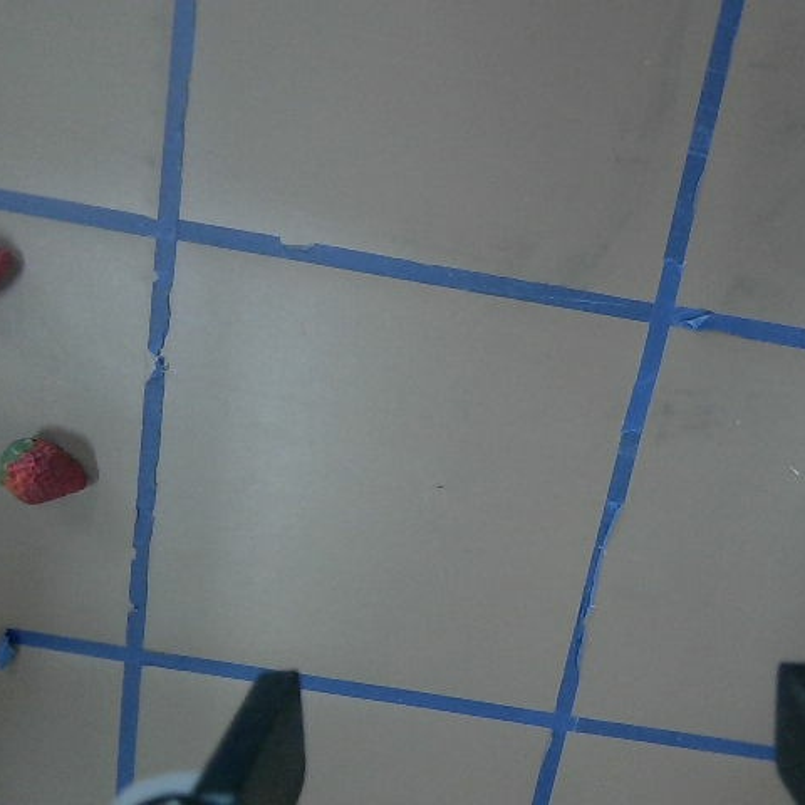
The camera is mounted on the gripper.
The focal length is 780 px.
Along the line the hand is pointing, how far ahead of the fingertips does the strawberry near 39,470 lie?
approx. 21.6 centimetres
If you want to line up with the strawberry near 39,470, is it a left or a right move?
left
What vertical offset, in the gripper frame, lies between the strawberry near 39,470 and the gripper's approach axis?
0.4 centimetres up
